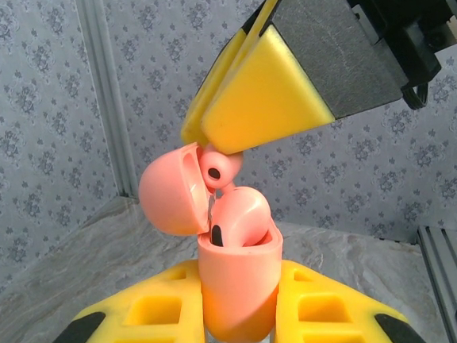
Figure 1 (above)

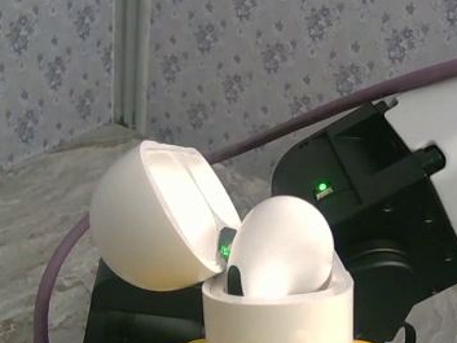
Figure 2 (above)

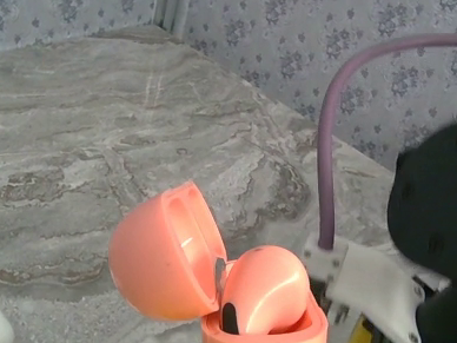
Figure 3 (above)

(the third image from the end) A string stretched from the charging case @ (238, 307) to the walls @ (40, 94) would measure 675 mm.
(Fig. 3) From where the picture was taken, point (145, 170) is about 502 mm away.
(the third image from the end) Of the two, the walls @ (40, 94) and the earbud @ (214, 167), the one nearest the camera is the earbud.
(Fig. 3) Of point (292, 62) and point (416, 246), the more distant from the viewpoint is point (292, 62).
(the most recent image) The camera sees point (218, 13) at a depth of 812 mm.
